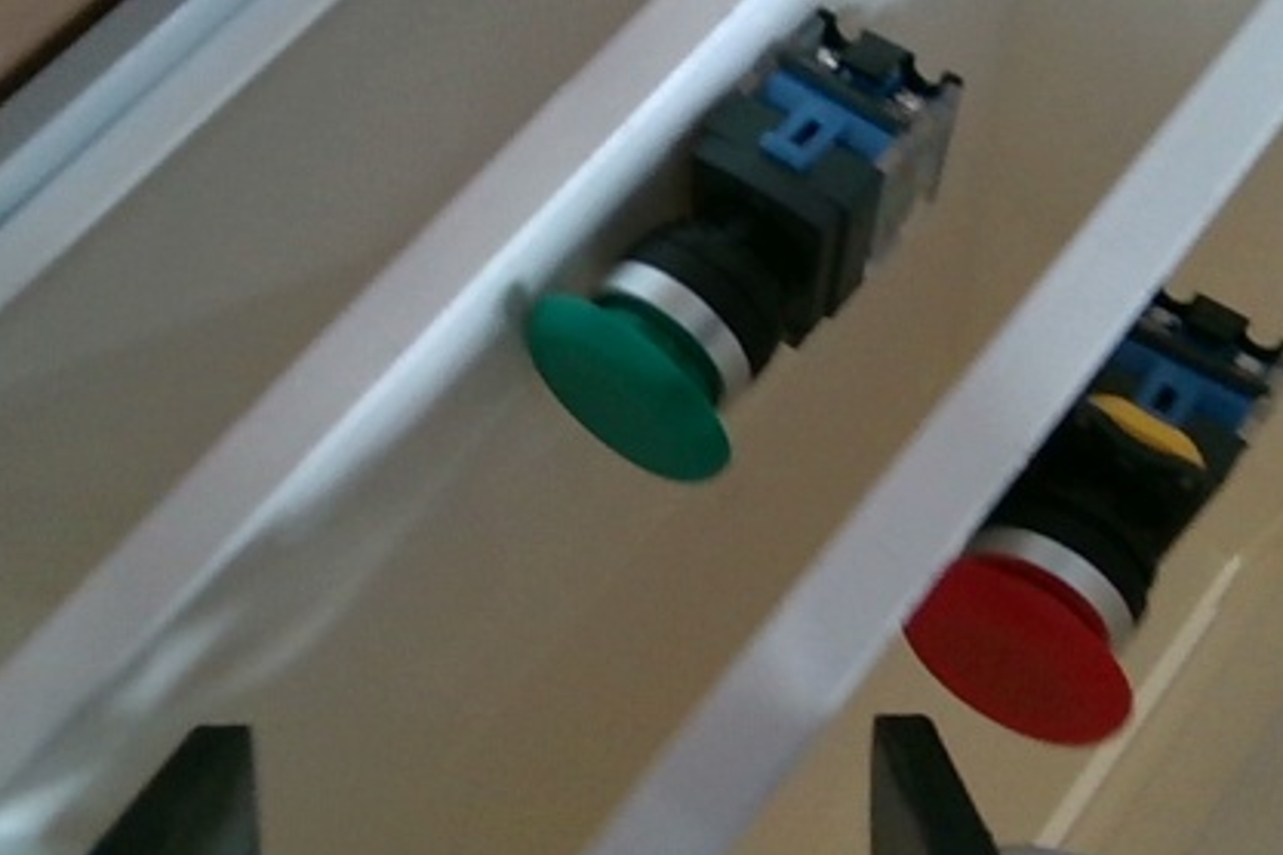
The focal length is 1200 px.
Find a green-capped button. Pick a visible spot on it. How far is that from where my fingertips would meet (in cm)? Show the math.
Where the fingertips would meet: pixel (565, 759), depth ≈ 16.4 cm
Green-capped button: pixel (635, 379), depth ≈ 17.4 cm
Ahead = object depth - fingertip depth = 17.4 - 16.4 = 1.0 cm
Right of the fingertips ≈ 1.0 cm
Down from the fingertips ≈ -5.2 cm
Distance = sqrt(ahead^2 + right^2 + down^2) = sqrt(1.0^2 + 1.0^2 + (-5.2)^2) = 5.4 cm
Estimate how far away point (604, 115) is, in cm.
16.5
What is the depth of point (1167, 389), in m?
0.190
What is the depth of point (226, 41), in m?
0.197
